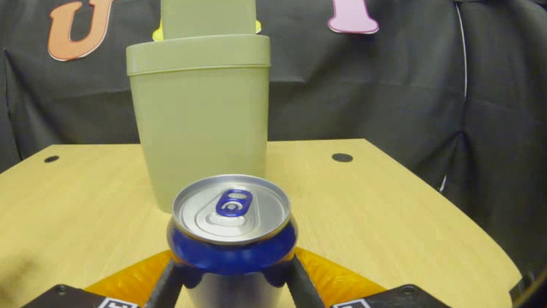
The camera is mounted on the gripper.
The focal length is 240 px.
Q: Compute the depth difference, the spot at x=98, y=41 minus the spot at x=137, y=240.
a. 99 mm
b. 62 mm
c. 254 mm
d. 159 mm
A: c.
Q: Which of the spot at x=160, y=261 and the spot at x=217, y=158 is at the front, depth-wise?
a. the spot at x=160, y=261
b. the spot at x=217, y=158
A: a.
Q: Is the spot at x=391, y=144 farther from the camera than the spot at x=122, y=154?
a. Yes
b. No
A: a.
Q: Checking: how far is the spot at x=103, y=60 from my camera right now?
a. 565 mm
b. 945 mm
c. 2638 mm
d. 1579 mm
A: a.
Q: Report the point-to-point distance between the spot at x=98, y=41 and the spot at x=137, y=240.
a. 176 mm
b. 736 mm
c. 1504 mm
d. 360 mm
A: b.
